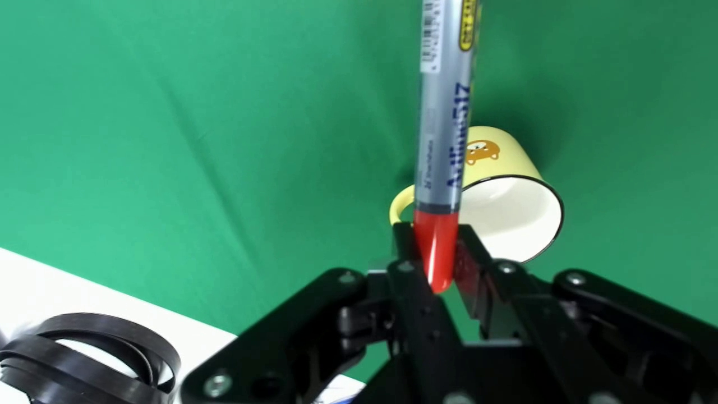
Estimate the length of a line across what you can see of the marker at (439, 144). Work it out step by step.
Actual span ~ 1.6 cm
Edges: (418, 144), (466, 146)
Span in the image = sqrt((466 - 418)**2 + (146 - 144)**2) = 48 px
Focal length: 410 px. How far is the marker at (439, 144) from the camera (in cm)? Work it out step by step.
Distance = focal length * actual span / span in the image = 410 * 1.6 / 48 = 13.7 cm
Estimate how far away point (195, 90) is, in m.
0.323
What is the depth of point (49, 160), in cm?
36.4
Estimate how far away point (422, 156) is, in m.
0.144
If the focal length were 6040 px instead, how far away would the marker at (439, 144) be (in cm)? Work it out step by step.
Distance = focal length * actual span / span in the image = 6040 * 1.6 / 48 = 201.3 cm
